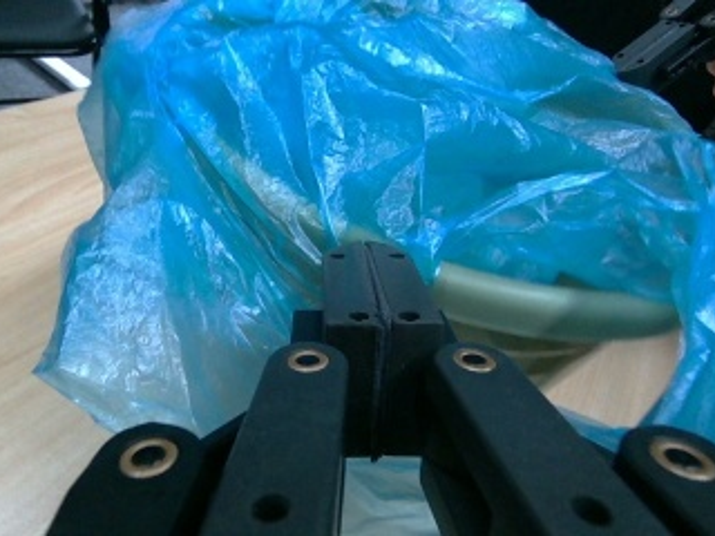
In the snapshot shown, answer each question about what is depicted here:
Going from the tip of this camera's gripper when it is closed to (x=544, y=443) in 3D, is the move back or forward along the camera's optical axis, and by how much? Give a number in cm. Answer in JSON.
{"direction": "back", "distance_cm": 5.6}

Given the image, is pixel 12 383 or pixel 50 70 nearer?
pixel 12 383

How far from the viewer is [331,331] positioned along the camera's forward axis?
0.081 m

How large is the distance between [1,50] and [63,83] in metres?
0.734

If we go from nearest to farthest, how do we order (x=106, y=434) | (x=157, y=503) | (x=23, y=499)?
(x=157, y=503), (x=23, y=499), (x=106, y=434)

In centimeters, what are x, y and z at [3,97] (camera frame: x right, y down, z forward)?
(-108.5, -52.6, 139.3)

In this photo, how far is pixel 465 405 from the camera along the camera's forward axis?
6.5cm

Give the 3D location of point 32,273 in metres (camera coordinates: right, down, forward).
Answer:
(-0.219, 0.004, 0.308)

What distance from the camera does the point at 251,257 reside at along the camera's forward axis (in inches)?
5.71

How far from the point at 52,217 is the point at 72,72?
1.500 metres

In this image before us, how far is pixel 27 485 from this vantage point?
0.224m

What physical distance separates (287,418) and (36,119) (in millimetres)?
493

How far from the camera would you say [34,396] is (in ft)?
0.832

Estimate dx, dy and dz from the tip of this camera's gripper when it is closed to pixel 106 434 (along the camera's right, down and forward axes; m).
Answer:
(-0.136, 0.083, 0.138)

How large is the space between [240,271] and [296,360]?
0.075m

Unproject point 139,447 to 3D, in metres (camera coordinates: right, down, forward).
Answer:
(-0.026, 0.022, 0.057)

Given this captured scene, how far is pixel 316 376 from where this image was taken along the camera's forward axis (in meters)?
0.069

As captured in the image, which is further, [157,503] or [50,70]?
[50,70]

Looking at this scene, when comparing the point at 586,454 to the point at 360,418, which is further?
the point at 360,418

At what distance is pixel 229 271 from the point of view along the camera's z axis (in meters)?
0.144

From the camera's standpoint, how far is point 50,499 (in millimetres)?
223

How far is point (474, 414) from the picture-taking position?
6.3 centimetres

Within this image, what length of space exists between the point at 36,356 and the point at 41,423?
0.044m

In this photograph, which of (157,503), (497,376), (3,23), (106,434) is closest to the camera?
(157,503)

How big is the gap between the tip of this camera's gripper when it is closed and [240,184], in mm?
60

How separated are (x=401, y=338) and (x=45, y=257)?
328 millimetres

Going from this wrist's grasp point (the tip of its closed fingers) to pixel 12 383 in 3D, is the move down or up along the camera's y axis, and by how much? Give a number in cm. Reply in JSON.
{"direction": "down", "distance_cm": 5.7}
